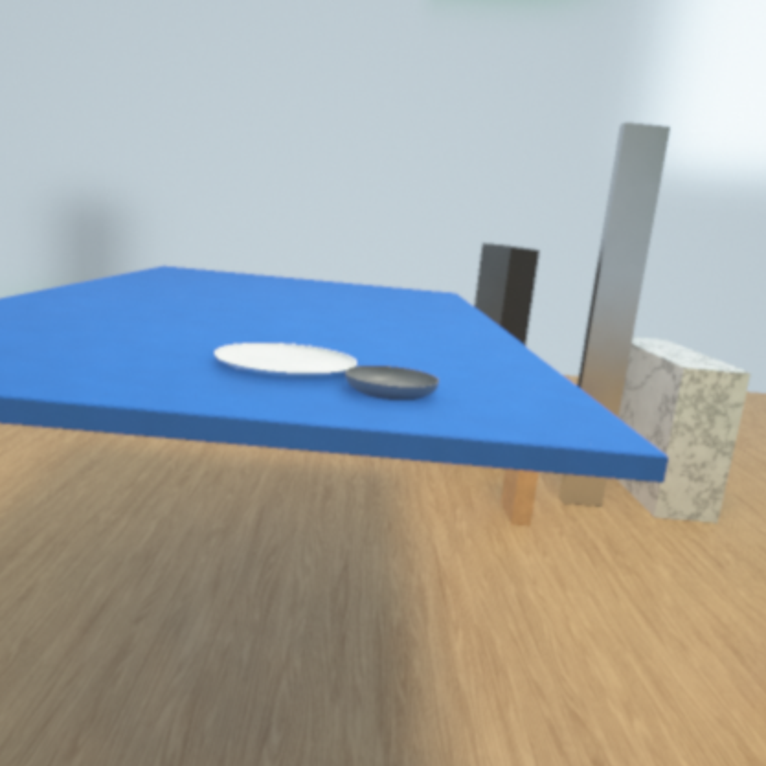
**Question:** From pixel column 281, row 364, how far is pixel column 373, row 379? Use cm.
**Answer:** 13.8 centimeters

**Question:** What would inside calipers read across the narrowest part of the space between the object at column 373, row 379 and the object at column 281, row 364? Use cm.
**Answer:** 1.8 centimeters

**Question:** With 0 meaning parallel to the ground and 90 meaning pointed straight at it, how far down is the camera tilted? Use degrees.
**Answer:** 13°

